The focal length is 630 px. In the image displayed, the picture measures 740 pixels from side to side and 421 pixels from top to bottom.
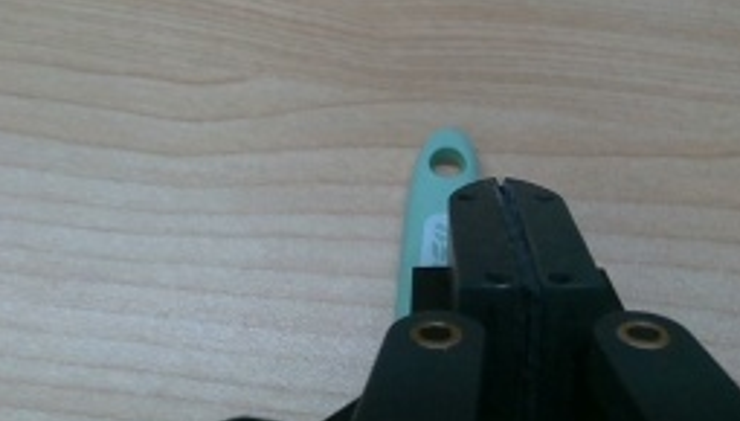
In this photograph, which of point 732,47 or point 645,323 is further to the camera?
point 732,47

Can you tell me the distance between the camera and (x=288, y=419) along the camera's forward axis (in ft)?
0.39

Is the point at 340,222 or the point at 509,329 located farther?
the point at 340,222

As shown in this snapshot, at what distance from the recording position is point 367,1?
154 millimetres

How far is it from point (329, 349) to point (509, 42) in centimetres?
8.2

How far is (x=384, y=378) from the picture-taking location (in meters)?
0.07

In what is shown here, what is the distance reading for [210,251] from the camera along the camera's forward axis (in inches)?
5.19

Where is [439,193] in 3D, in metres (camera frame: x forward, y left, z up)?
(0.126, -0.014, 0.004)

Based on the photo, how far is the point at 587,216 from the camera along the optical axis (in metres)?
0.13

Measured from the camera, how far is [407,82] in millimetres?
144

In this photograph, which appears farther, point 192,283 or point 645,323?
point 192,283

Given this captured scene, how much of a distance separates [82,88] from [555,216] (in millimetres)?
113

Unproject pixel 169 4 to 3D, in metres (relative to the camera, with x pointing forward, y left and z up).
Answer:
(0.158, 0.048, 0.050)

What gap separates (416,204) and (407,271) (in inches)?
0.61

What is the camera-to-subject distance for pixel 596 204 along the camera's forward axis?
0.421 ft

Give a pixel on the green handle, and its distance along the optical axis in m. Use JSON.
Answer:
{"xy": [430, 225], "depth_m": 0.117}

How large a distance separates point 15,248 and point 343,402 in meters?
0.07

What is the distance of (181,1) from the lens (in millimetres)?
158
